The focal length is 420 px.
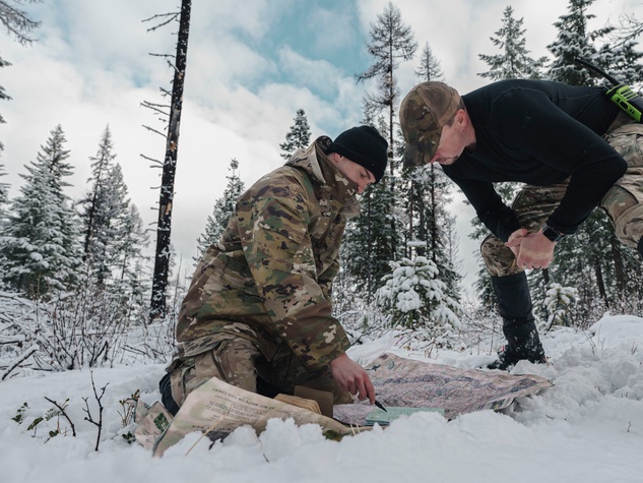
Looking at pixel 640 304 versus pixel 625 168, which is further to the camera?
pixel 640 304

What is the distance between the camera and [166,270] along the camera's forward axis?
889cm

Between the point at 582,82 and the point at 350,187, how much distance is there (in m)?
12.3

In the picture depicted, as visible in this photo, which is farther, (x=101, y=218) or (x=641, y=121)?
(x=101, y=218)

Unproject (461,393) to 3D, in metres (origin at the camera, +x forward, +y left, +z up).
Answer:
(2.05, -0.72, -0.78)

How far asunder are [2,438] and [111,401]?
106cm

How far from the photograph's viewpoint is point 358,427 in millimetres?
1324

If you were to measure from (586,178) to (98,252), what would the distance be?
3040cm

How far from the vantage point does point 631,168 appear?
5.96 feet

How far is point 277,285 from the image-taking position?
1.82 meters

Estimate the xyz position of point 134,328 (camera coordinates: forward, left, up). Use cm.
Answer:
(718, 287, -138)

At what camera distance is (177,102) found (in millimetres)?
9354

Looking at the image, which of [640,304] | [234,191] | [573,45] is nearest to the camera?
[640,304]

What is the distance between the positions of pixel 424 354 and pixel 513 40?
17025 mm

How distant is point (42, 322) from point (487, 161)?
411 centimetres

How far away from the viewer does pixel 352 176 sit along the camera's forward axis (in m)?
2.36

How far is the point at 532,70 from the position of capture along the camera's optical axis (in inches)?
555

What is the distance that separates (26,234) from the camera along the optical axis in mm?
22091

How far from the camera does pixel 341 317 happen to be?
6928mm

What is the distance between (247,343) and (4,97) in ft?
54.6

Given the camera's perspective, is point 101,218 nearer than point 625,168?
No

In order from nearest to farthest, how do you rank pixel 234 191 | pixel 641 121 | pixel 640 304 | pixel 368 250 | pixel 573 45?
pixel 641 121 → pixel 640 304 → pixel 573 45 → pixel 368 250 → pixel 234 191

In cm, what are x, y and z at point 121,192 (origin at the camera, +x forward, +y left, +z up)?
(3481, 1490, 375)
